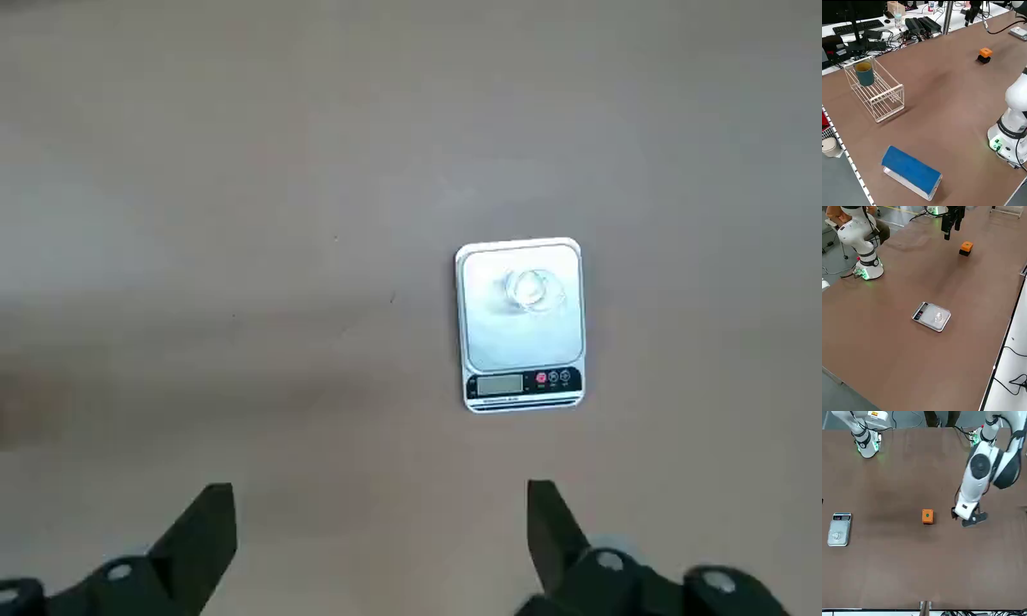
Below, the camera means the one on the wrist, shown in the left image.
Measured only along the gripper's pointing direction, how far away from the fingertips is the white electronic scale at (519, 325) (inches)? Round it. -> Around 17in to go.
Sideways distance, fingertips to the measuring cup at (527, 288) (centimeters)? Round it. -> Around 14cm to the right.
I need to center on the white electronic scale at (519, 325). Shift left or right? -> From what I can see, right.
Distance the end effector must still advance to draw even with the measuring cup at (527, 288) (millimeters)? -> Something like 418mm.
